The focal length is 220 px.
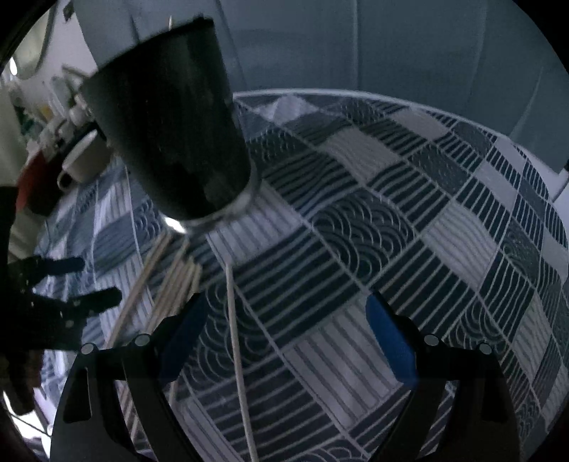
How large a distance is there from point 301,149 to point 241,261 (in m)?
0.15

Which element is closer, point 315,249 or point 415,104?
point 315,249

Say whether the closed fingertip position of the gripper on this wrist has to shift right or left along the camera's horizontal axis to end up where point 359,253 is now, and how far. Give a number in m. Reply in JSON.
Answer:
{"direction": "right", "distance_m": 0.059}

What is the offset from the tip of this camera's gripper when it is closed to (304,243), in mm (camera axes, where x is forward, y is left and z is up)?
(44, -16, 30)

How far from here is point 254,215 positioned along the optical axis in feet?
0.64

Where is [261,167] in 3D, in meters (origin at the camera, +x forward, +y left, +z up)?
(0.227, 0.022, 0.074)

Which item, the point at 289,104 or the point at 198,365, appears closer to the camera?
the point at 198,365

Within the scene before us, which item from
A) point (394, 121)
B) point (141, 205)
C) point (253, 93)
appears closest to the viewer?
point (141, 205)

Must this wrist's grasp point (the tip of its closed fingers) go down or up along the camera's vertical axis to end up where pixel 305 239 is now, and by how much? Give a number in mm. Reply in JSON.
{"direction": "up", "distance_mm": 34}

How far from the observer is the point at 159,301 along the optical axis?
0.520 feet

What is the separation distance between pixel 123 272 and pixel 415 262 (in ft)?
0.89

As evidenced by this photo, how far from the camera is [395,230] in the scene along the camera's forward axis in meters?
0.17

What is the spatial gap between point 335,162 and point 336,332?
0.17 metres

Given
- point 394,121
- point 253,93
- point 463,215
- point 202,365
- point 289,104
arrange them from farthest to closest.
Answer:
point 253,93 > point 289,104 > point 394,121 > point 463,215 > point 202,365

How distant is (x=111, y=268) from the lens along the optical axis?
0.603 ft

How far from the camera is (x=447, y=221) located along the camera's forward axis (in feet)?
0.54

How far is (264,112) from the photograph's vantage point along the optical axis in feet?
0.97

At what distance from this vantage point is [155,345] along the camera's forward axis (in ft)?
0.21

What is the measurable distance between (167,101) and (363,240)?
17.2 cm

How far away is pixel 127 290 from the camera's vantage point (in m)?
0.17

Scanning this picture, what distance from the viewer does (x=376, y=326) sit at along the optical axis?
96 mm

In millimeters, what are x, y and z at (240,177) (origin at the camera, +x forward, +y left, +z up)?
(184, 37, 52)

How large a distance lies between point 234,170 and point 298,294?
111mm

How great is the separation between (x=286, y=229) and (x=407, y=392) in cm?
16.2

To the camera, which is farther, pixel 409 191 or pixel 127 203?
pixel 127 203

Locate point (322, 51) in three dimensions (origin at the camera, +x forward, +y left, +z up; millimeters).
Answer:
(245, -62, 287)

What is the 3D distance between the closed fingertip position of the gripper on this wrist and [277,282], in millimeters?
31
